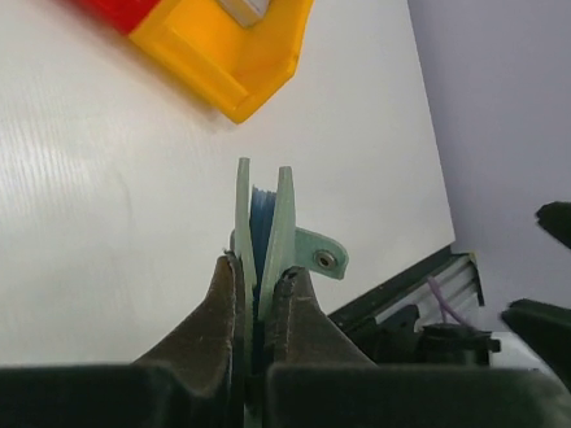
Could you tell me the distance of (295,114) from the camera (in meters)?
0.55

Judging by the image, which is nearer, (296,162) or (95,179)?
(95,179)

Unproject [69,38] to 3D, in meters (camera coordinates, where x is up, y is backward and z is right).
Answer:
(0.129, -0.374, -0.158)

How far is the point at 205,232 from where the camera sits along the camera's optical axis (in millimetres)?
445

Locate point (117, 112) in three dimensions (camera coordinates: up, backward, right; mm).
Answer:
(79, -396, -130)

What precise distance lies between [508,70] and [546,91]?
6.3 cm

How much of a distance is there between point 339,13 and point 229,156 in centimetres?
28.4

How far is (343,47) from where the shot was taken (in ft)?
2.09

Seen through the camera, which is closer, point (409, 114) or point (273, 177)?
point (273, 177)

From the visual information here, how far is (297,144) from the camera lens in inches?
21.57

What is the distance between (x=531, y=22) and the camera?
2.283ft

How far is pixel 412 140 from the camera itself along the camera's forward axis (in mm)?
737

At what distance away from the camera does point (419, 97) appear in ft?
2.53

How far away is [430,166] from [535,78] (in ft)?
0.62

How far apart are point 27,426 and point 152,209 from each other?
388 millimetres

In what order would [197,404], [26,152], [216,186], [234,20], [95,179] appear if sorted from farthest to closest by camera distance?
[234,20], [216,186], [95,179], [26,152], [197,404]

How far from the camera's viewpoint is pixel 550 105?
701mm

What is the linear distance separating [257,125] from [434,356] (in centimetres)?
29.9

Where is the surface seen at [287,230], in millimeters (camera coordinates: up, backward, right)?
(-5, -151, 1)

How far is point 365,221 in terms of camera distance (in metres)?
0.63

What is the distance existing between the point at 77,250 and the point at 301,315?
0.30m

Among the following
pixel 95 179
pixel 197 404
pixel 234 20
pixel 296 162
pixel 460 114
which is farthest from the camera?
pixel 460 114

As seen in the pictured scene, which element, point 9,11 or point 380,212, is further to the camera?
point 380,212
